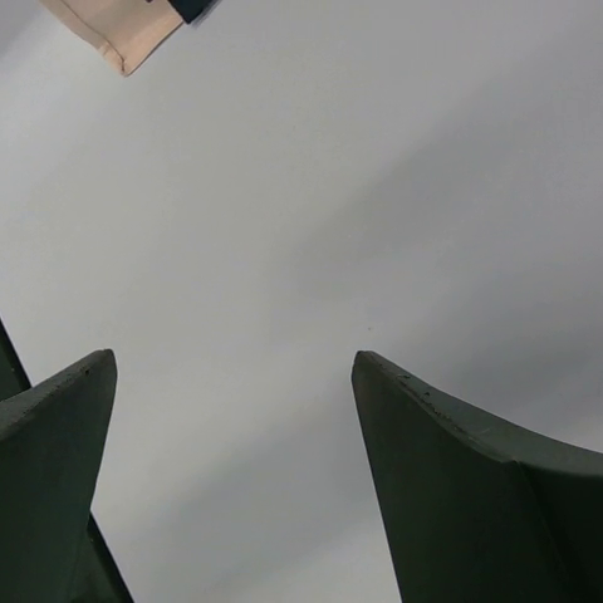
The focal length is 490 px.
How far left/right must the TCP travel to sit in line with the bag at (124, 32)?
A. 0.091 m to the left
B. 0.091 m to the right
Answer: A
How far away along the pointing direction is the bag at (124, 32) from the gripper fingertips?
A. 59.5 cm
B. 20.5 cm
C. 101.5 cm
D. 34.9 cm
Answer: D
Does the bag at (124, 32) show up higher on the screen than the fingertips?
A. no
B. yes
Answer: B
